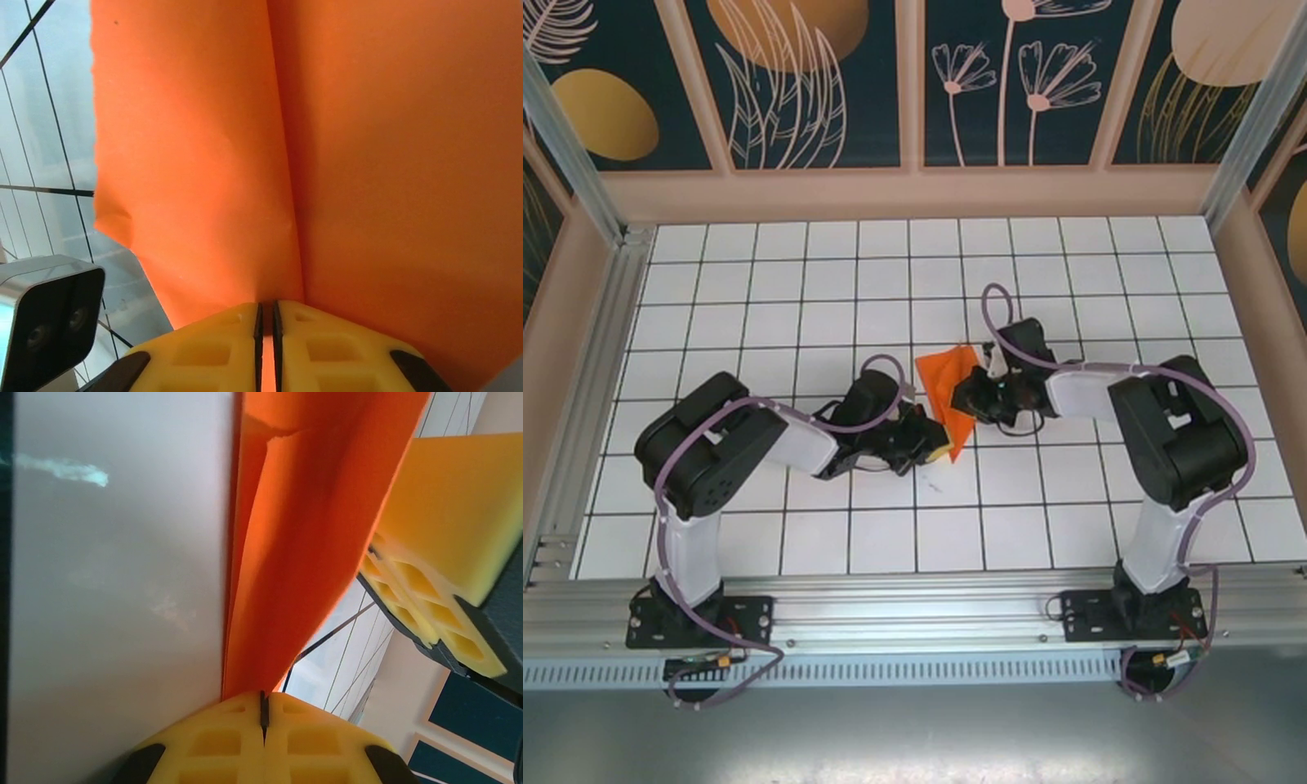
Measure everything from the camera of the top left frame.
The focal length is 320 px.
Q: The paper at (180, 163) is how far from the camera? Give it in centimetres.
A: 10 cm
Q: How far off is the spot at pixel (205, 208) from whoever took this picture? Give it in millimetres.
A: 96 mm
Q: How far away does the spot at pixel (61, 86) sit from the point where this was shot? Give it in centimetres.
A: 18 cm
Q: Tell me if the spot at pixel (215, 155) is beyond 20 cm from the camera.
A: no
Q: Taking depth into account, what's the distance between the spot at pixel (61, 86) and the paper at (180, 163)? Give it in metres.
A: 0.13 m
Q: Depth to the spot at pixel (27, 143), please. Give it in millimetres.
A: 256 mm
